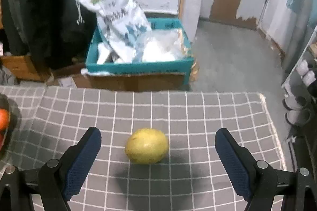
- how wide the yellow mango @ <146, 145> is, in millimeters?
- Around 79 mm across.
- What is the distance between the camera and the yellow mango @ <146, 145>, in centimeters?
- 26.5 cm or so.
